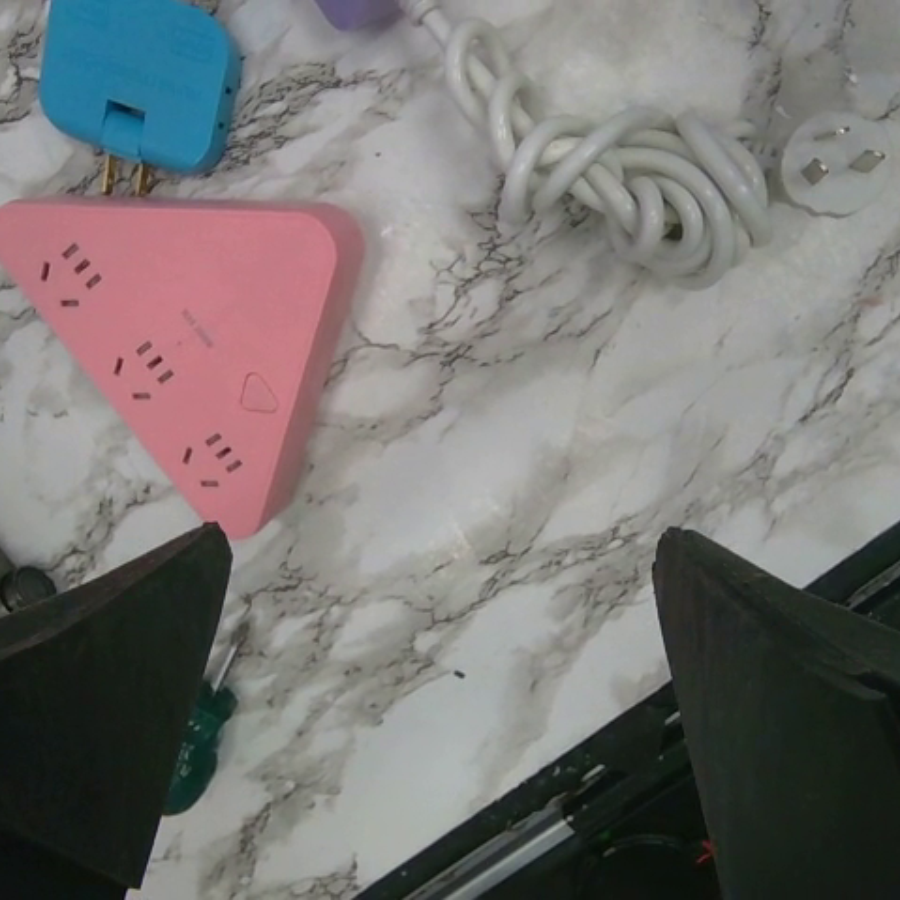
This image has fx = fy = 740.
Operator: If the robot moves its gripper to the right, does the gripper move away from the plug @ (835, 171)? Return JSON.
Robot: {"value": false}
Operator: where is the plug @ (835, 171) relative to the socket @ (200, 312) in camera left/right, up/down, forward/back terms? I need it in millimeters. Count right and up and forward as positive. Return JSON.
Robot: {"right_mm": 236, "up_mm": 57, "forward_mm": 17}
